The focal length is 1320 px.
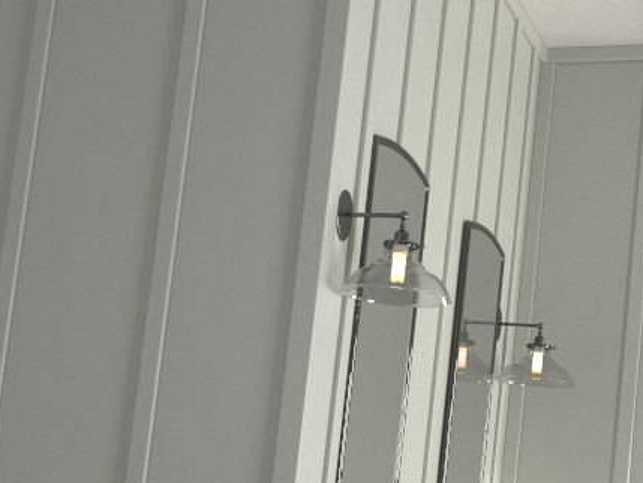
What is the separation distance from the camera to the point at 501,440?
13.8ft

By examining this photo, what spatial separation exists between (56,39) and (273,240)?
769mm

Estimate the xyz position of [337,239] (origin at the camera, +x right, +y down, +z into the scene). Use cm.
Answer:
(3, 0, 284)

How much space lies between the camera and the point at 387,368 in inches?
123

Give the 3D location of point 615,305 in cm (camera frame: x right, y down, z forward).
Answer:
(93, 21, 428)

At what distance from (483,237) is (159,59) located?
128 centimetres

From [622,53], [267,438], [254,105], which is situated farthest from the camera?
[622,53]

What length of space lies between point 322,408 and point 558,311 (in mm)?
1732

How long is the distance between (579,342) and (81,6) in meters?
2.02

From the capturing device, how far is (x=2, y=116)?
10.2 ft

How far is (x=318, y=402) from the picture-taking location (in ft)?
9.07

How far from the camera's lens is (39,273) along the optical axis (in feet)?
9.79

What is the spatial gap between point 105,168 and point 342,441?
809 mm

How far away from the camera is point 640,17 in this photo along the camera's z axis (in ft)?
13.8

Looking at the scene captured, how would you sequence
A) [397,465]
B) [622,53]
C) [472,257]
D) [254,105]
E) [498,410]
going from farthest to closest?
[622,53], [498,410], [472,257], [397,465], [254,105]

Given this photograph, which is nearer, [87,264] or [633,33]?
[87,264]

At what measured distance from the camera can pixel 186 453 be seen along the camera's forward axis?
2.75 m

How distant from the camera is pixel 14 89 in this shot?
3.12 meters

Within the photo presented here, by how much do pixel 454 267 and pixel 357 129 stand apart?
861 mm

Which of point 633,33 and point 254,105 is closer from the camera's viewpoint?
point 254,105

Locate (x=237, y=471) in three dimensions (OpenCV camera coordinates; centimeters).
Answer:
(-17, 47, 270)

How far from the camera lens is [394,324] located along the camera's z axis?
10.4ft
